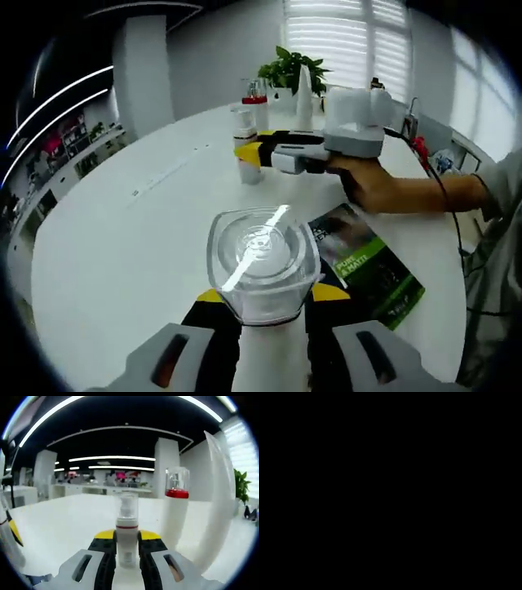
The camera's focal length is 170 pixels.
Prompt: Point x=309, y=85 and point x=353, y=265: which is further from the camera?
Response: point x=309, y=85

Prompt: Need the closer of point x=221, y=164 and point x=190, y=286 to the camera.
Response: point x=190, y=286

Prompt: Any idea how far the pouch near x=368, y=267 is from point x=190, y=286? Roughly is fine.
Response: 187mm

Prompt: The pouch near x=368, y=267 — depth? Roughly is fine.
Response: 153mm

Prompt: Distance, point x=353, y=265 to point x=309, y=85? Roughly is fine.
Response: 261mm

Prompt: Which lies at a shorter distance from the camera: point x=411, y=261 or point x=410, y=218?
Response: point x=411, y=261

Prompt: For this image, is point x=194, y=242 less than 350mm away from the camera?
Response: yep

